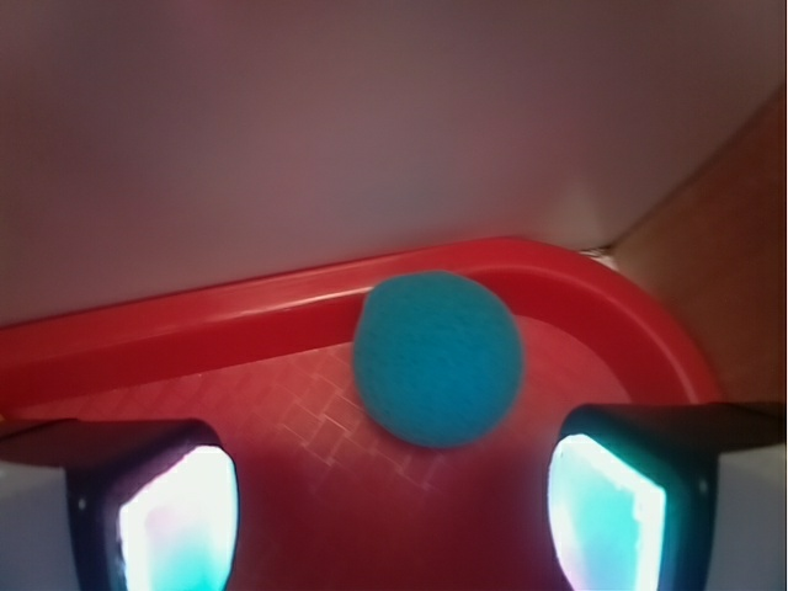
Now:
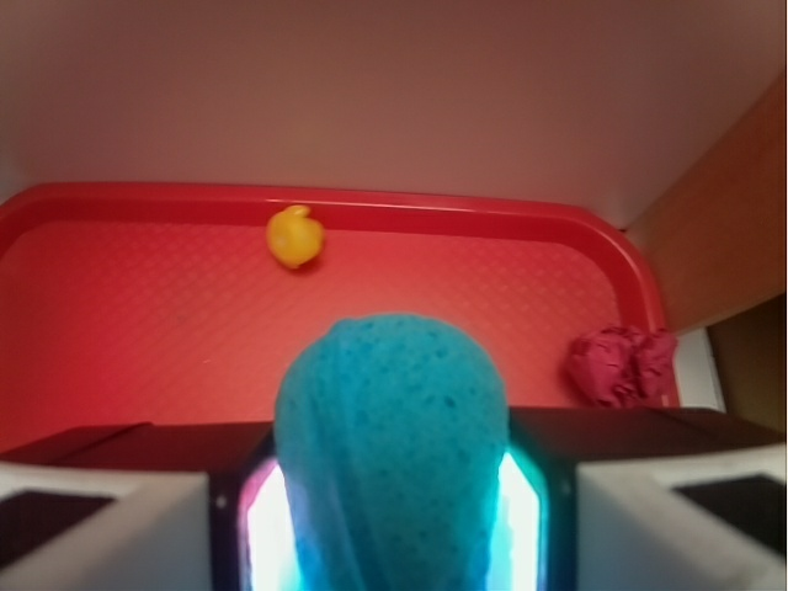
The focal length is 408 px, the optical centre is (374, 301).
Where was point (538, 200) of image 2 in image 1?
[431, 242]
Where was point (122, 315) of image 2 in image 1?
out of view
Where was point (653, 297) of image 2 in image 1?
[703, 395]
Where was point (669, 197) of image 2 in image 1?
[700, 183]
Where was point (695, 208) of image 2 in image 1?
[777, 209]
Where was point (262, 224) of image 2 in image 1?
out of view
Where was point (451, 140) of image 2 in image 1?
[146, 187]
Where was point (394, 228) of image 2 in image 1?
[151, 377]
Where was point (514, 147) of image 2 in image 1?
[318, 160]
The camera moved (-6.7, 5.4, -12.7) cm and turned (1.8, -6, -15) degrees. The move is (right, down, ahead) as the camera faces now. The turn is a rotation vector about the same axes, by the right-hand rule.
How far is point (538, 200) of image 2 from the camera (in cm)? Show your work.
In image 1: (431, 242)
Lens distortion: small
Corrected for the turn = (431, 242) rotated by (-1.8, 6, 15) degrees = (487, 276)
Disparity in y = 276 - 200 = 76 px
Pixels from centre = 276 - 301 = -25 px
Depth = (focal length · move down - pixels from centre · move ahead) / disparity = (408 · 5.4 - (-25) · (-12.7)) / 76 = (2203.2 - 317.5) / 76 = 1885.7 / 76 = 24.8 cm
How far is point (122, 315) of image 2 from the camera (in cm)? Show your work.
In image 1: out of view, so can't triangulate
Estimated depth ≈ 22.2 cm
